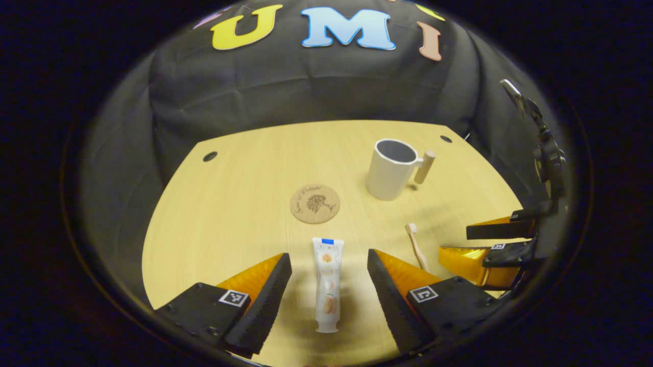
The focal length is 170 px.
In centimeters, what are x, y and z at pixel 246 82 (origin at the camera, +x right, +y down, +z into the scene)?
(-32.4, -47.4, 46.6)

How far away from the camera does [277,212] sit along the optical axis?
29.6 centimetres

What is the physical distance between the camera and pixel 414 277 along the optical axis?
8.4cm

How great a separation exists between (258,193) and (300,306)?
0.866ft

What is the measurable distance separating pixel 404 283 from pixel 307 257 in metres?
0.18

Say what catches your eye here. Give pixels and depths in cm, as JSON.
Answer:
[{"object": "round cork coaster", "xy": [315, 203], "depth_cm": 31.0}, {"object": "pale wooden desktop", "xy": [229, 204], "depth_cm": 30.3}, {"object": "toothpaste", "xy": [327, 278], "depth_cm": 19.1}, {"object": "empty white cup", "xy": [390, 168], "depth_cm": 25.6}]

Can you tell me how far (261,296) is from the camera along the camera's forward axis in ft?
0.23

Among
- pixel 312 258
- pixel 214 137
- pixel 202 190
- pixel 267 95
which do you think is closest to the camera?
pixel 312 258

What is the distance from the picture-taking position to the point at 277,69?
0.46 meters

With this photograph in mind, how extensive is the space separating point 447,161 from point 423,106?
0.45 metres

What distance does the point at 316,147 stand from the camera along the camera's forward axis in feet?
1.49

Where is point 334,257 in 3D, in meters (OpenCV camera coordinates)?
(0.012, 0.122, 0.220)

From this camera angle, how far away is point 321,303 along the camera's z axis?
162 millimetres

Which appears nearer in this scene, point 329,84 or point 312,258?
point 312,258

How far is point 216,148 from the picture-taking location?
46.8 centimetres

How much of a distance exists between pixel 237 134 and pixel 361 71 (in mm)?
589

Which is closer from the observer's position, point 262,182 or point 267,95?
point 262,182

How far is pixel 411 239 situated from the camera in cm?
24.9
